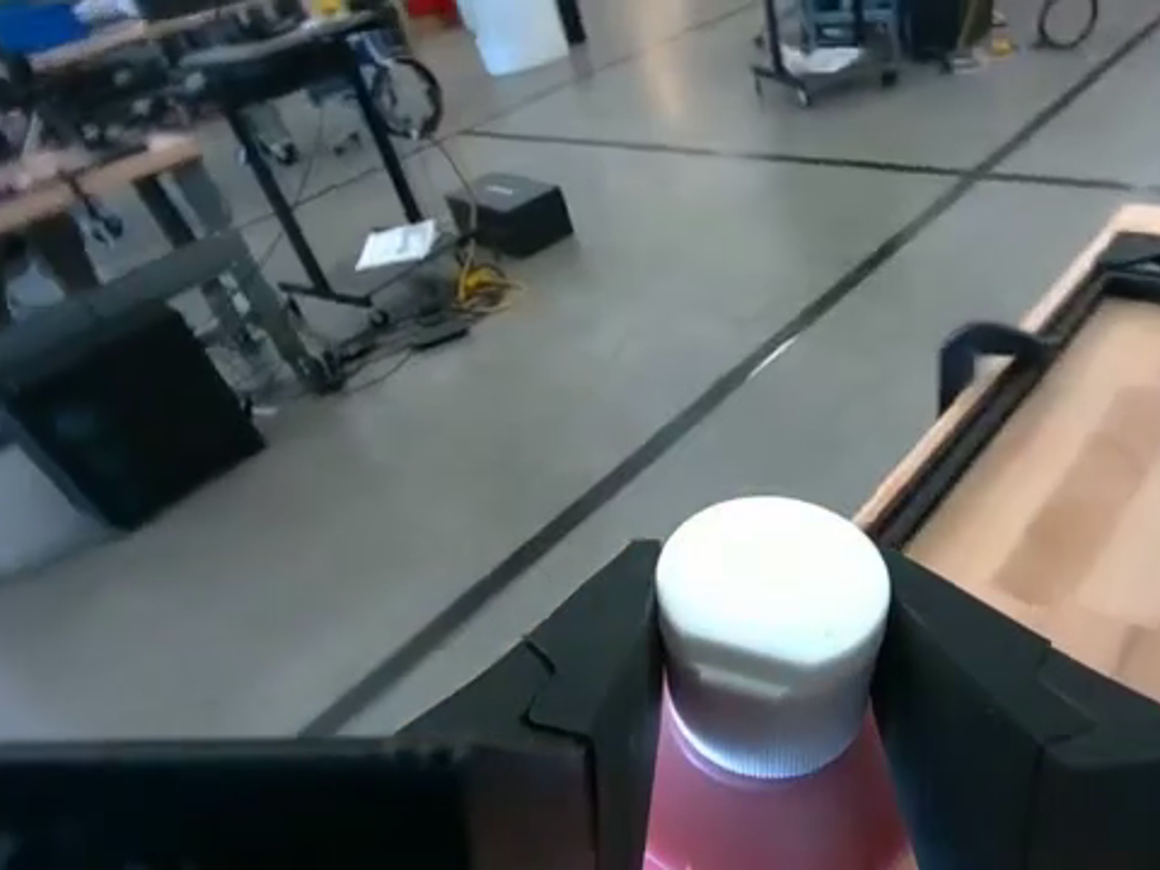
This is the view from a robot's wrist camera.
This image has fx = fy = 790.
Answer: to be horizontally centred in the photo, the pink bottle at <772, 789> moves left.
Vertical direction in the photo, the pink bottle at <772, 789> to the white cap at <772, 571>: up.
